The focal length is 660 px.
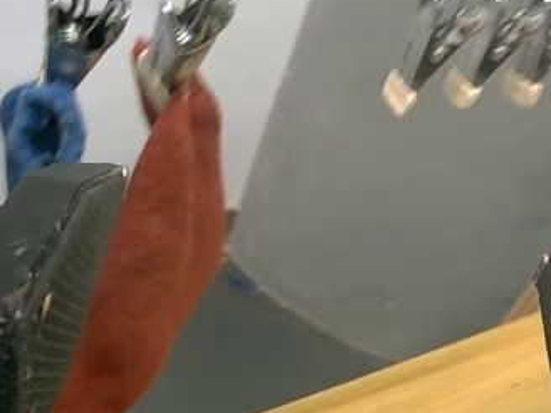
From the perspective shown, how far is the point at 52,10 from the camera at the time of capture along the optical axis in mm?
203

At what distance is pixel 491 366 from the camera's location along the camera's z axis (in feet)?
1.405

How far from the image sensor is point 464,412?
15.57 inches

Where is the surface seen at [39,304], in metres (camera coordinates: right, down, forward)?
(-0.024, 0.010, 0.068)

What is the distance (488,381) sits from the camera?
416mm

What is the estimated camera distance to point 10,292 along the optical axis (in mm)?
64

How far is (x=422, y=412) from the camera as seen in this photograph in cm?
39.5

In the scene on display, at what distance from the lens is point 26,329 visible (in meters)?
0.066

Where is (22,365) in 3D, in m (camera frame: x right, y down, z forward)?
(-0.025, 0.016, 0.067)

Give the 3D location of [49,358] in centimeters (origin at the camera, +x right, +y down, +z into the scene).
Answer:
(-2.5, 1.7, 7.4)

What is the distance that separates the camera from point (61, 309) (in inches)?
2.97

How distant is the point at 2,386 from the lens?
66mm
